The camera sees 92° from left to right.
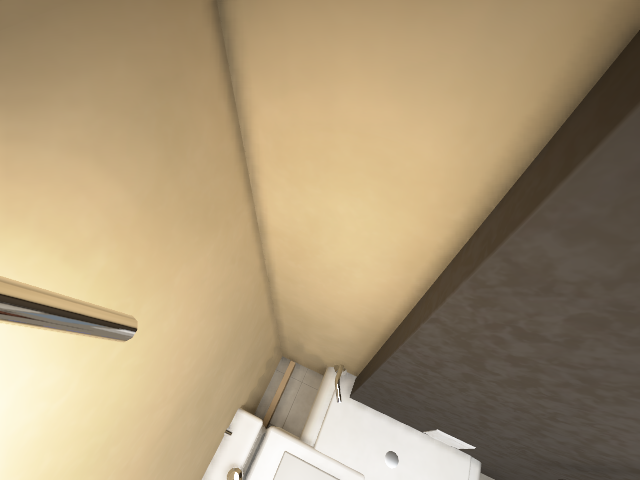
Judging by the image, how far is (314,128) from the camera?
556 mm

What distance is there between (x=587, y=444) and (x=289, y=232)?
3.333 feet

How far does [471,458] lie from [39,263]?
202.8cm

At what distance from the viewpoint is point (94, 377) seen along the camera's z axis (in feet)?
1.633

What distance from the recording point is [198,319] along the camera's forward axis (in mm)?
767

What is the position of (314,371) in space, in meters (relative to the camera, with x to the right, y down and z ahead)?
(-0.038, 0.919, 2.154)

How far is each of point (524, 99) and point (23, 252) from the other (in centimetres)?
60.9

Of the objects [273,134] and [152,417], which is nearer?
[273,134]

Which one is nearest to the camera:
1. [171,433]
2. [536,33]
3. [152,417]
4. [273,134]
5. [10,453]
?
[536,33]

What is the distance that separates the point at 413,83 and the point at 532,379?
689 millimetres

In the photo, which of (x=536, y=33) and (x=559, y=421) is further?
(x=559, y=421)

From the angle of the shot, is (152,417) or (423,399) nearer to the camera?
(152,417)

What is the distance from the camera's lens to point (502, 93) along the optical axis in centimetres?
39.5

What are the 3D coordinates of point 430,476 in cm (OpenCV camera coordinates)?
(55.6, 119.0, 155.1)

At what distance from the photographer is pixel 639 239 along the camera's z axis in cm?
34.2

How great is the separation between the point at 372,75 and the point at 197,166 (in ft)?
1.078

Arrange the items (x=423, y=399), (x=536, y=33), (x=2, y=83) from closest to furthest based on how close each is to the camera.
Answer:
(x=2, y=83) < (x=536, y=33) < (x=423, y=399)

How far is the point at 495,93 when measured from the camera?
39.8cm

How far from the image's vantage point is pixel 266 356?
169.2cm

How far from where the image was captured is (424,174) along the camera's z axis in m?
0.536

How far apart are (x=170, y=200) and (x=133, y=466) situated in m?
0.667

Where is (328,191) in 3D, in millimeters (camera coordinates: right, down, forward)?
(18, -105, 670)

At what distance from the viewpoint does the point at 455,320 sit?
0.633m
